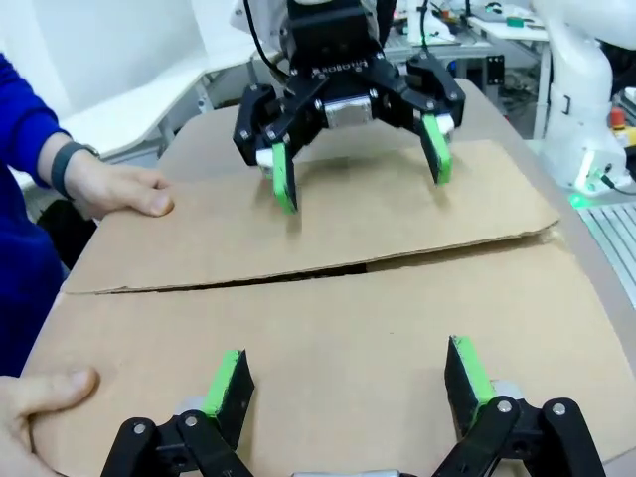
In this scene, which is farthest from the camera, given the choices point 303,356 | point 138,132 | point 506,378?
point 138,132

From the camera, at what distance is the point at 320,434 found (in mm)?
131

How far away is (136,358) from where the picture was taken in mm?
172

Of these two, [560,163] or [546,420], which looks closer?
[546,420]

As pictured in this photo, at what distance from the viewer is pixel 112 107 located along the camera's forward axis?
101.9 cm

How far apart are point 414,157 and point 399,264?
0.104m

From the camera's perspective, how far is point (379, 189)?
24.2 centimetres

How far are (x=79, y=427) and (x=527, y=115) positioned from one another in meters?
2.721

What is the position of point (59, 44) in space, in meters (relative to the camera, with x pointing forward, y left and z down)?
(1.136, 1.160, -0.895)

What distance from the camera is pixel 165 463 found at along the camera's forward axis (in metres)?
0.089

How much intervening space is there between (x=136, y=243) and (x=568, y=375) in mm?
280

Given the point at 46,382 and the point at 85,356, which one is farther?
the point at 85,356

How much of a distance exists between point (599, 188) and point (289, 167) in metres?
0.606

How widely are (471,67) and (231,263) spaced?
6.081 ft

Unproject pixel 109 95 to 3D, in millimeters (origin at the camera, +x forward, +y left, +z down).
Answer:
(1513, 1055, -750)

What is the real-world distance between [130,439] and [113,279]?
0.551ft

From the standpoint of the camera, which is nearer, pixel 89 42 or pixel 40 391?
pixel 40 391

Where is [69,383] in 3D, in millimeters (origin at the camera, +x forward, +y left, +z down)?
(148, 130, 73)

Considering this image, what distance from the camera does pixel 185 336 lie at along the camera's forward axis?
0.589 feet

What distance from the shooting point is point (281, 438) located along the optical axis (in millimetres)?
131

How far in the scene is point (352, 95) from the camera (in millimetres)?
232

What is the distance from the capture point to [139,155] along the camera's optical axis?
1.489 m

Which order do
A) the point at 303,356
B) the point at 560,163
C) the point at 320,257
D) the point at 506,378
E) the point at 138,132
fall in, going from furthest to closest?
1. the point at 138,132
2. the point at 560,163
3. the point at 320,257
4. the point at 303,356
5. the point at 506,378
